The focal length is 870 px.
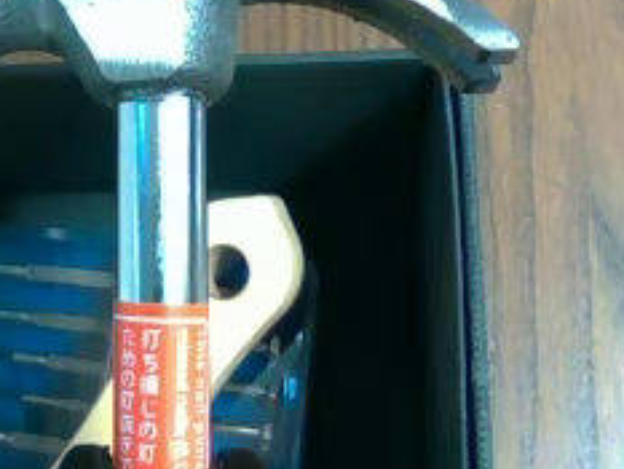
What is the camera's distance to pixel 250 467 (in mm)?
88

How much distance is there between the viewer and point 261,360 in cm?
19.7

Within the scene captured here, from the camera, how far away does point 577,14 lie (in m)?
0.232

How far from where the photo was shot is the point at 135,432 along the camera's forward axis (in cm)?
8.4

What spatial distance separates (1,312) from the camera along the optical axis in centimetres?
20.7

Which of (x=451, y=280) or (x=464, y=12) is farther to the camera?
(x=451, y=280)

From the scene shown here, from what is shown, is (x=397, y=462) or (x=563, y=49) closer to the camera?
(x=397, y=462)

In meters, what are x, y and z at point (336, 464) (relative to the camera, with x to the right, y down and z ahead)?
(0.004, 0.050, 0.197)

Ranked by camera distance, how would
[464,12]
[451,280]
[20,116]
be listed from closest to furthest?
[464,12] → [451,280] → [20,116]

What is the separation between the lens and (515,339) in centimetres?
21.1

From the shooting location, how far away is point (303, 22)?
0.235 metres

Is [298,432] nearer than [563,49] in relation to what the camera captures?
Yes

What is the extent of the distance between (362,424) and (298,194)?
54 millimetres

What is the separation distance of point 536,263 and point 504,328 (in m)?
0.017

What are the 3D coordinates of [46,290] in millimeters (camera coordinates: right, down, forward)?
(-65, 14, 207)

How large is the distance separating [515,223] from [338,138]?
6.2 cm

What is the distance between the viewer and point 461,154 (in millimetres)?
138

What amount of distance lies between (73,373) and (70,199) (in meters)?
0.044

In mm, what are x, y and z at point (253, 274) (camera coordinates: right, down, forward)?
(-12, 7, 166)

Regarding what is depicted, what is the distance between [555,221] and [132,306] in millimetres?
153

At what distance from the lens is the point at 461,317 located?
132 millimetres

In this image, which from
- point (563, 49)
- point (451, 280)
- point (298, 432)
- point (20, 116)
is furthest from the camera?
point (563, 49)

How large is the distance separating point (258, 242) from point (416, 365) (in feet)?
0.165
